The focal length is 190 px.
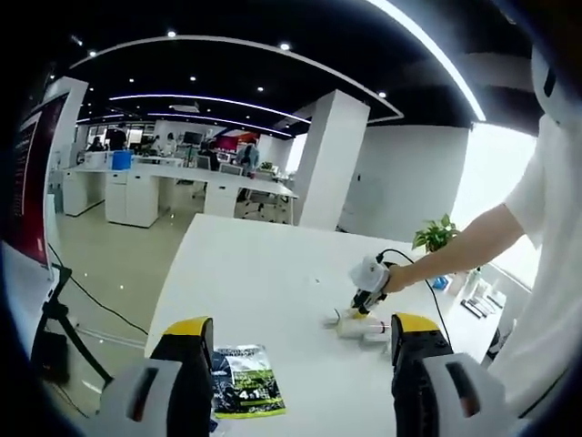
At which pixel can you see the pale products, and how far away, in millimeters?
(356, 326), 419 millimeters

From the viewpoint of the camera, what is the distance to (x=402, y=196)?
272.9 cm

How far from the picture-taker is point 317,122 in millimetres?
2707

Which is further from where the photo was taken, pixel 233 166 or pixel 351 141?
pixel 233 166

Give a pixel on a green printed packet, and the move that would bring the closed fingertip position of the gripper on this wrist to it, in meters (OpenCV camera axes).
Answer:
(242, 384), offset (-0.097, 0.215, 0.119)

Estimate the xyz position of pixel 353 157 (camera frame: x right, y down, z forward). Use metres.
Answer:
(0.840, -1.141, 2.784)

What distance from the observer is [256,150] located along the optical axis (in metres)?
4.047

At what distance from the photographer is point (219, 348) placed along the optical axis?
11.92 inches

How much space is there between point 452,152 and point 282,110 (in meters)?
3.833

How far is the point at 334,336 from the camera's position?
0.416 meters

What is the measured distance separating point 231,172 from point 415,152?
3127 millimetres

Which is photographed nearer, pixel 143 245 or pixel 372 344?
pixel 372 344

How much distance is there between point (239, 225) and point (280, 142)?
4961 mm

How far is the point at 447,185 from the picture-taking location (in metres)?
2.018

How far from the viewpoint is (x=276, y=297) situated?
51.5cm

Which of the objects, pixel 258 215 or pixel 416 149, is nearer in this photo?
pixel 416 149

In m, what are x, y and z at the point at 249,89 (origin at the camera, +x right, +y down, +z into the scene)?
(-1.068, -3.011, 3.195)

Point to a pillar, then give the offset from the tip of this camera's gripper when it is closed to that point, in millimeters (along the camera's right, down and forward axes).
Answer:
(322, 160), offset (334, -1073, 2543)

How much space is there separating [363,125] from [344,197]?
4.072ft

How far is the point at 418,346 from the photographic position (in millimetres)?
66
